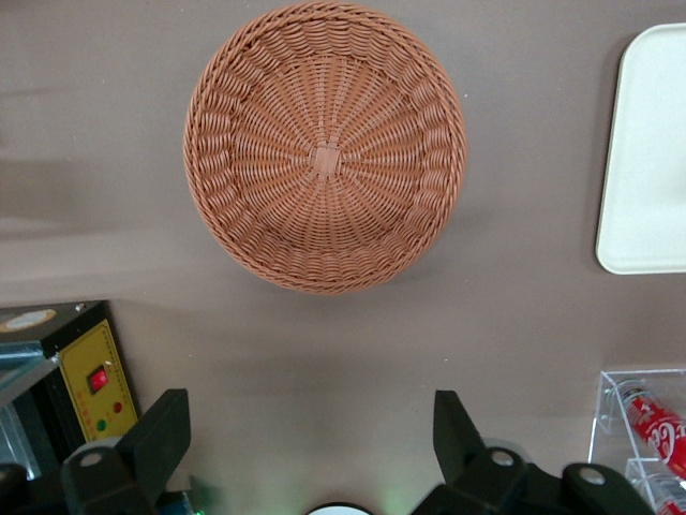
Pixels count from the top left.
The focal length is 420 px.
Query: Depth of the point at <239, 96> from the viewer? Round it.
Result: 45 cm
Query: From the basket at <324, 145>, how far is the point at <538, 93>? Round it.
Result: 24 cm
Query: Along the viewing direction, how far away is the point at <242, 356>? Round it.
Result: 57 cm
